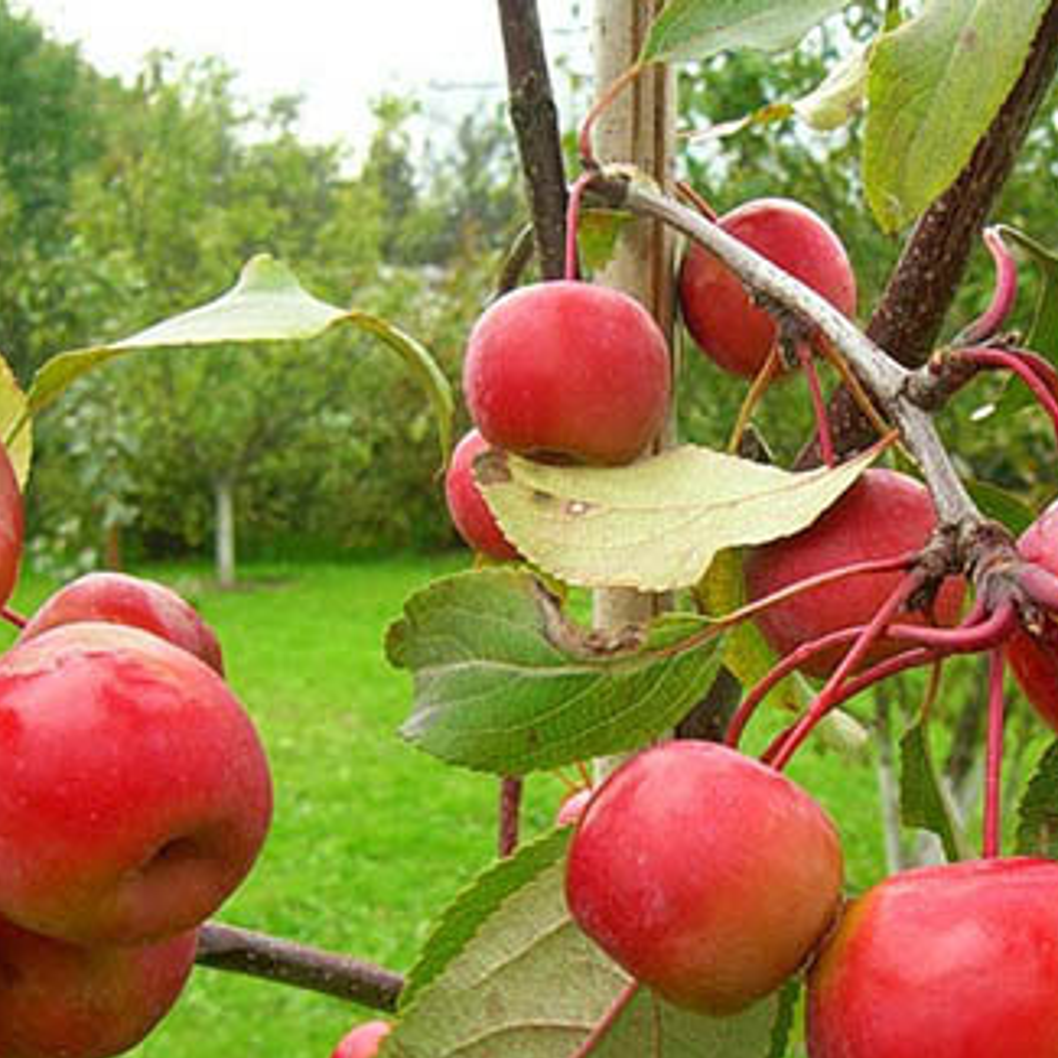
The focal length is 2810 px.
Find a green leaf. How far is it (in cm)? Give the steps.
Location: (252, 323)
Opposite edges: (37, 372), (411, 336)
Span in pixels = sqrt((411 - 37)**2 + (372 - 336)**2) = 376 px
Actual span ~ 5.6 cm
Distance from the camera = focal length * actual span / span in pixels = 2810 * 5.6 / 376 = 41.9 cm
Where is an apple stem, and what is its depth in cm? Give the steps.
Location: (994, 747)
Opposite edges: (991, 857), (997, 646)
Span in pixels = sqrt((997 - 991)**2 + (857 - 646)**2) = 211 px
Actual span ~ 2.3 cm
Distance from the camera = focal length * actual span / span in pixels = 2810 * 2.3 / 211 = 30.6 cm
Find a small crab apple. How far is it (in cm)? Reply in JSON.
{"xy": [991, 1030], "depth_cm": 28.7}
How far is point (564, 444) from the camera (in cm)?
41.4
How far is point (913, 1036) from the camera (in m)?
0.289
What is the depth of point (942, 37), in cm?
35.9
